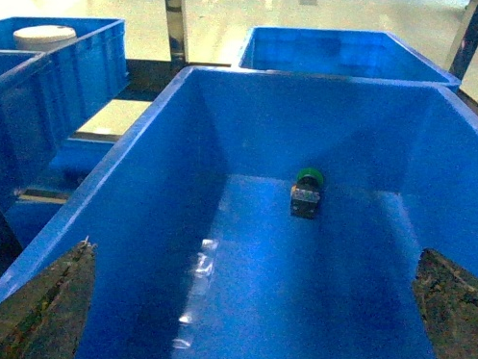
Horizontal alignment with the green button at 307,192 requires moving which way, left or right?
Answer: right
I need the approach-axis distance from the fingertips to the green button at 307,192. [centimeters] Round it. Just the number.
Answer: 37
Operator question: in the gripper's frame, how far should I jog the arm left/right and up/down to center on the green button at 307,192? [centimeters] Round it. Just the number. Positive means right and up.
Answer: 11, -22
